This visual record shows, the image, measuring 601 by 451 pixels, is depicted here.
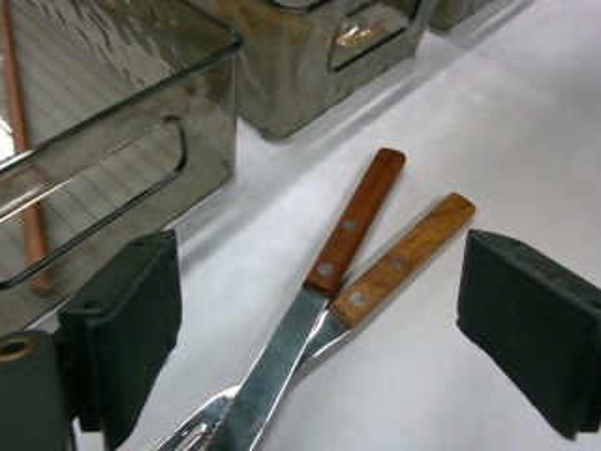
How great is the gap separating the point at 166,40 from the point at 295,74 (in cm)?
6.1

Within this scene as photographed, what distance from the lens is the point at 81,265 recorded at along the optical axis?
0.155 metres

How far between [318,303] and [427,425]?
61mm

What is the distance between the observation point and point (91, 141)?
121 millimetres

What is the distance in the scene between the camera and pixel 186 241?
0.187 m

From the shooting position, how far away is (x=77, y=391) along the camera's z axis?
0.211 ft

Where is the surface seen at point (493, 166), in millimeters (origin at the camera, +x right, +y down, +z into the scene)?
(112, -35, 242)

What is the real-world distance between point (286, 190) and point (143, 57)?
10.0cm

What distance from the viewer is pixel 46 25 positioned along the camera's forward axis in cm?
25.8

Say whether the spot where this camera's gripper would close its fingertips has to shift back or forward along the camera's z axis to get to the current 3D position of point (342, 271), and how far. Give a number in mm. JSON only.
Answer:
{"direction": "forward", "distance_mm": 63}

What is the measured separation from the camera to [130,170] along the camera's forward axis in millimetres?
201

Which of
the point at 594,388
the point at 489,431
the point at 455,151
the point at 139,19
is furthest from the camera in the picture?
the point at 455,151

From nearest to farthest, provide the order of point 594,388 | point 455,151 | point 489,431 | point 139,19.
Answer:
point 594,388
point 489,431
point 139,19
point 455,151

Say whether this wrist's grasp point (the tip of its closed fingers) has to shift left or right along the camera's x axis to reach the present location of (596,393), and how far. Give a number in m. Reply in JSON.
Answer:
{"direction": "right", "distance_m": 0.043}

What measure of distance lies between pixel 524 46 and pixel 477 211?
0.616ft

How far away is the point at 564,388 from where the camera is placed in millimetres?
73

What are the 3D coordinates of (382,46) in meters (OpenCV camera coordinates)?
(0.048, -0.106, 0.243)

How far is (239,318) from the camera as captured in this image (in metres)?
0.170

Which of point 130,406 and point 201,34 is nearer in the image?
point 130,406

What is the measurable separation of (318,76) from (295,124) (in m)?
0.029

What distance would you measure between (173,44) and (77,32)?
0.104 m

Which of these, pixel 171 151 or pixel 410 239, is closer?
pixel 410 239

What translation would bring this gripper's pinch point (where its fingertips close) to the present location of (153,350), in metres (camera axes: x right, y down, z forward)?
(-0.036, 0.018, -0.032)

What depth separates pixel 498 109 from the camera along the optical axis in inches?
10.74

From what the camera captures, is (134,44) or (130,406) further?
(134,44)

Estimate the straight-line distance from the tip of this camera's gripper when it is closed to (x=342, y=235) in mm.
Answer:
72

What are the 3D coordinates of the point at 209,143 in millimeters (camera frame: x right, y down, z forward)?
(-39, -35, 173)
